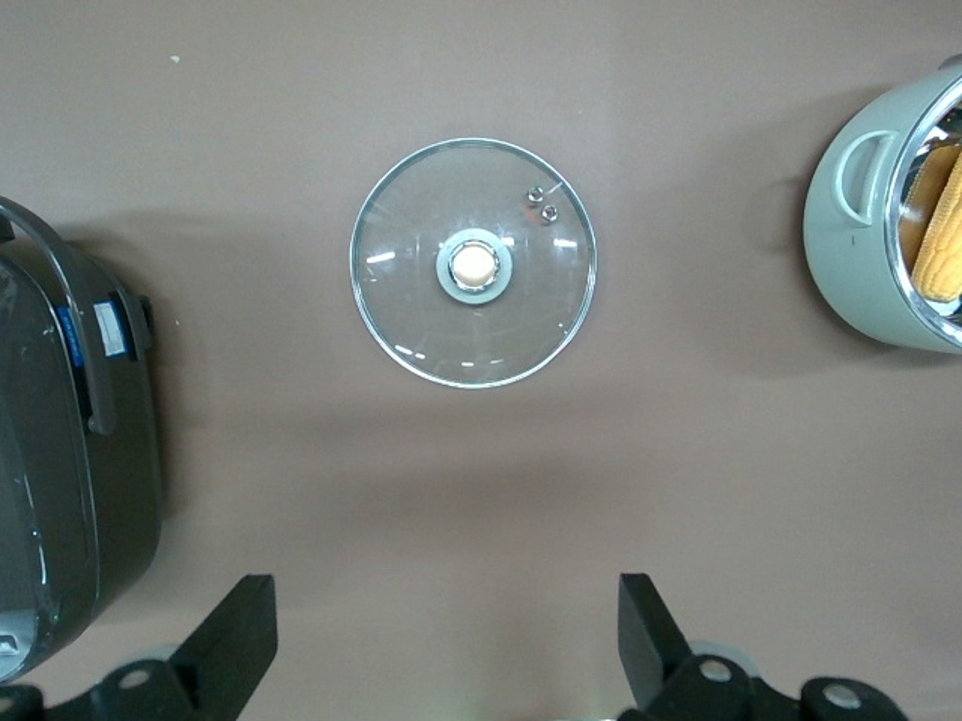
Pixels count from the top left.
In the approach direction, what's the distance between the fingertips and the cooker at pixel (69, 464)?
a: 0.060 metres
b: 0.263 metres
c: 0.125 metres
d: 0.553 metres
b
Which direction, up or down in its own view, must the hand go to point right at the lid at pixel (474, 262)?
a: down
b: up
b
Teleop check — nudging the hand 0.52 metres forward, would it still be short of the lid at pixel (474, 262)?
a: Yes
b: No
b
What is the lateral distance, with direction, from the gripper tips to the cooker at pixel (69, 464)?
a: left: 0.300 metres
b: right: 0.300 metres
a
